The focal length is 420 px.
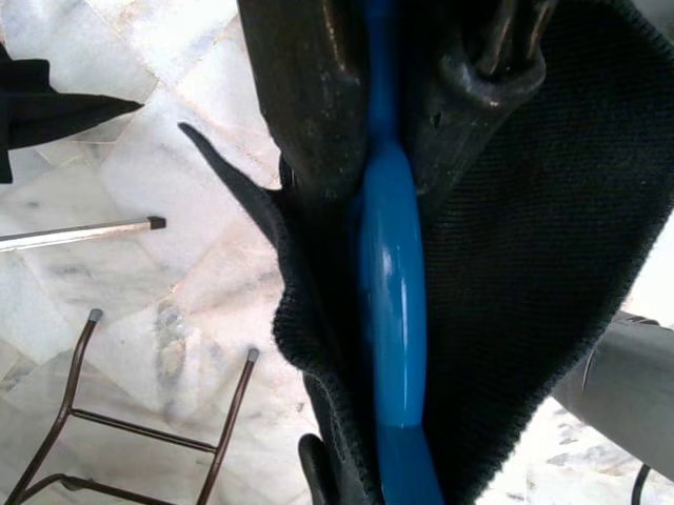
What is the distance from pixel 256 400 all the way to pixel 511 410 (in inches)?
43.53

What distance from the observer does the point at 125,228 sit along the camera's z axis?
2.920 ft

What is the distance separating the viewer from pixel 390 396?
70mm

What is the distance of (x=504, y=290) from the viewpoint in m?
0.085

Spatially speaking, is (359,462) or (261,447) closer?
(359,462)

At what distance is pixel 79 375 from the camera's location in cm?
113.7

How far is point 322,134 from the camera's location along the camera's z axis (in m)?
0.062

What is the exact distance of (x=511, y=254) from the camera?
0.087 m

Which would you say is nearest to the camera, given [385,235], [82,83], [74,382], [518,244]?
[385,235]

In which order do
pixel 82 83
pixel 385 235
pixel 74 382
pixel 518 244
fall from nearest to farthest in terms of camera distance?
pixel 385 235 < pixel 518 244 < pixel 82 83 < pixel 74 382

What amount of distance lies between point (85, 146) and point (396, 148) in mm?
1047

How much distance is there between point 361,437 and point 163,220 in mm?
962

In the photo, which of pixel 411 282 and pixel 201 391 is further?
pixel 201 391

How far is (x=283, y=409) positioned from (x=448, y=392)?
108.7 centimetres

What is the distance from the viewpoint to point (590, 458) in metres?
1.021

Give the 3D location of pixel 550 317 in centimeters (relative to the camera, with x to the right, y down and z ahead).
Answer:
(4.0, 1.1, 7.7)

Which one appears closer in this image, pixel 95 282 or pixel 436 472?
pixel 436 472

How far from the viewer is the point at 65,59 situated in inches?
33.79

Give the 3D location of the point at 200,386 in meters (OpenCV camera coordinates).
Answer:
(-0.366, 0.343, 1.095)

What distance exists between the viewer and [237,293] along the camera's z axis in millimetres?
983

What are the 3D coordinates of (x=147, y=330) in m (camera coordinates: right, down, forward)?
(-0.487, 0.188, 1.055)

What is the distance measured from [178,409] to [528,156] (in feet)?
4.046

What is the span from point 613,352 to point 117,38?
0.977m
